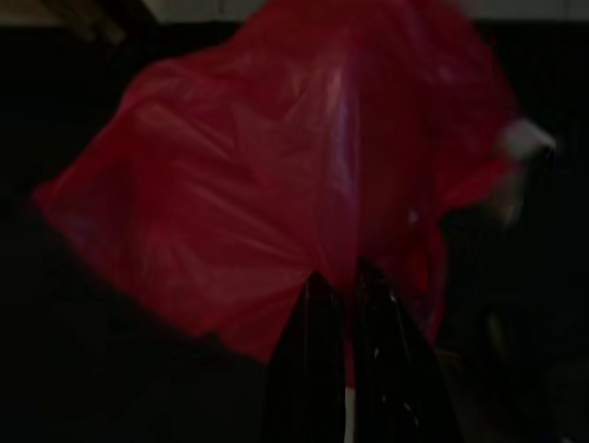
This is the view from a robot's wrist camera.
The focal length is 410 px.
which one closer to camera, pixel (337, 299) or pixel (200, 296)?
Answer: Pixel (337, 299)
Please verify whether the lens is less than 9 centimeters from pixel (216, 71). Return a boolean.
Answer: False
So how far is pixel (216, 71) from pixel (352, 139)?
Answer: About 6.2 centimeters
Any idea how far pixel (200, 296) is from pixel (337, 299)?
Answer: About 6.4 centimeters
